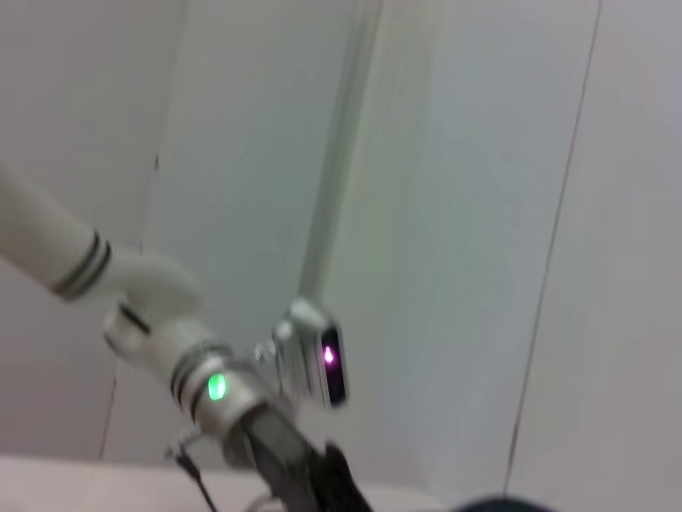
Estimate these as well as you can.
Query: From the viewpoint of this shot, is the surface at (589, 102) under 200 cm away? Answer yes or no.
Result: yes
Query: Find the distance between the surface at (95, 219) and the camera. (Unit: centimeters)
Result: roughly 146.0 cm
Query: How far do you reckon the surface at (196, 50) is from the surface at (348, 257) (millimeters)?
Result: roughly 569 mm
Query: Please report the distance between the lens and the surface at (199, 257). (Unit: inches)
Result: roughly 58.0 in
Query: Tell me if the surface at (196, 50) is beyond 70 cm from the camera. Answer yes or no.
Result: yes
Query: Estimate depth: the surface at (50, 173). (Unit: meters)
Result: roughly 1.428 m
